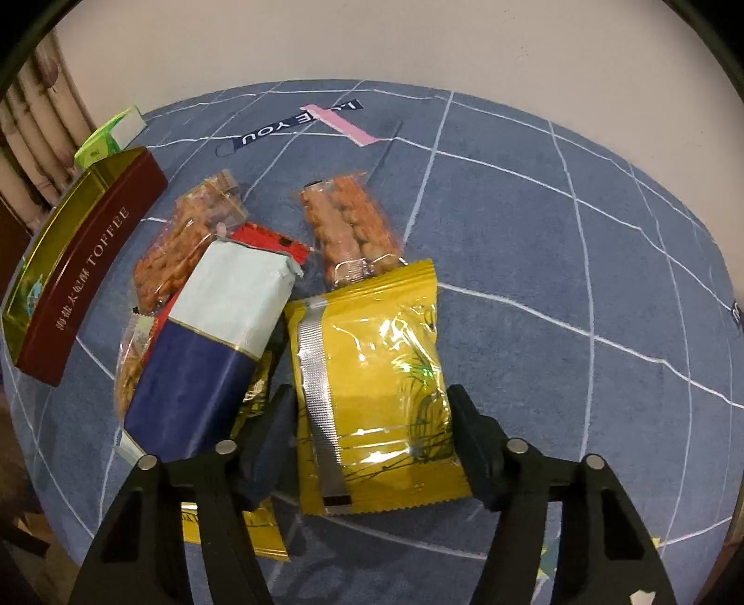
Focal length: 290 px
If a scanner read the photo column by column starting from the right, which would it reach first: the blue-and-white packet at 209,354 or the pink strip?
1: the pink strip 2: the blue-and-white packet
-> 1
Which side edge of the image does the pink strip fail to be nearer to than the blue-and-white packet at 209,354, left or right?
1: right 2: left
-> 2
